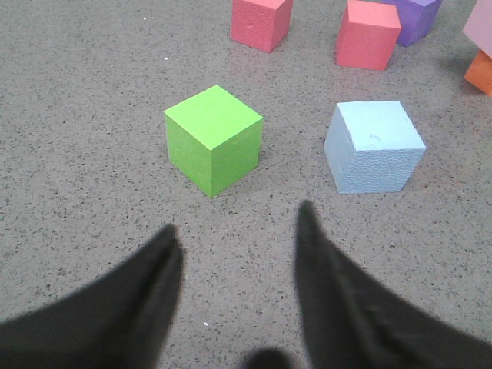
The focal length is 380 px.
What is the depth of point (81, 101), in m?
0.408
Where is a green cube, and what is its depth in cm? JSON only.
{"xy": [214, 130], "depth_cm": 30.2}
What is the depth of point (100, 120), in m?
0.390
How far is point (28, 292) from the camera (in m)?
0.268
